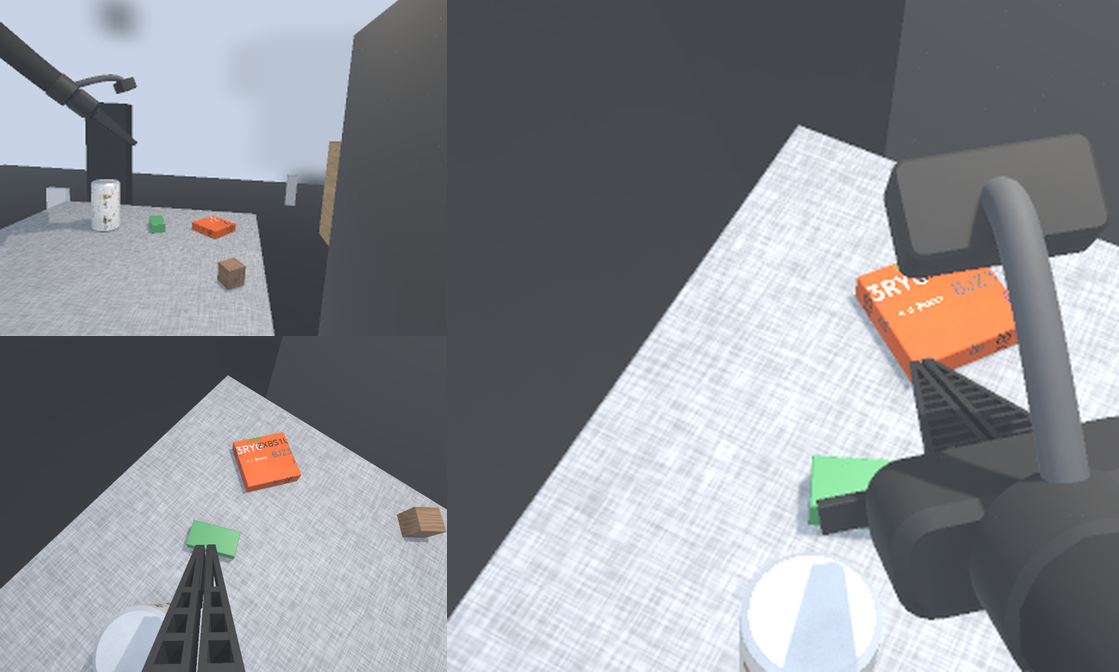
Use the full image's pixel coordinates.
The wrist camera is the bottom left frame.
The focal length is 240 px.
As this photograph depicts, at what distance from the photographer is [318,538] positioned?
0.353 meters

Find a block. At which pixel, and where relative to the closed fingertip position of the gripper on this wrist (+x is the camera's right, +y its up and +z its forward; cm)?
[214,536], offset (-0.4, -1.9, 20.3)

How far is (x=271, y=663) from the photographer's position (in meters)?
0.294

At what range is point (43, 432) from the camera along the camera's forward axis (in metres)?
1.272

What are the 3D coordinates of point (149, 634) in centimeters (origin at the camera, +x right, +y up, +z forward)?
(-5.8, -10.2, 19.1)

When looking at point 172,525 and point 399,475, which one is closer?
point 172,525

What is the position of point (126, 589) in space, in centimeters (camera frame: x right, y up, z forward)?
(-12.5, -11.1, 31.5)

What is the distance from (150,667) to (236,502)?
305 mm

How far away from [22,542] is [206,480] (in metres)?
1.119

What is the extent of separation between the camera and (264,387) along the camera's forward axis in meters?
1.466

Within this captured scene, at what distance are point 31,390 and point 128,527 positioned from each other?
1546mm

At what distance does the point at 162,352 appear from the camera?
152.4cm

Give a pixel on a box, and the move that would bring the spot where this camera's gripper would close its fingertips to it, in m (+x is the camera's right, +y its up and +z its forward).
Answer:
(265,462), offset (0.072, 0.088, 0.251)

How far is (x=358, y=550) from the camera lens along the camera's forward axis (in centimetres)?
34.9

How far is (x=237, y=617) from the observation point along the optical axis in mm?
310

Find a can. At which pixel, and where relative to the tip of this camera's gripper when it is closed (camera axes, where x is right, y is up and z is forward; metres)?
[128, 639], offset (-0.065, -0.081, 0.071)

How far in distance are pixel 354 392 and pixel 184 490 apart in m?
0.498

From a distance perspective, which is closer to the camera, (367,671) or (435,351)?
(367,671)

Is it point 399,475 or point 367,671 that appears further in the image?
point 399,475

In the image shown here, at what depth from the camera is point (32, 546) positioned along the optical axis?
3.486 ft
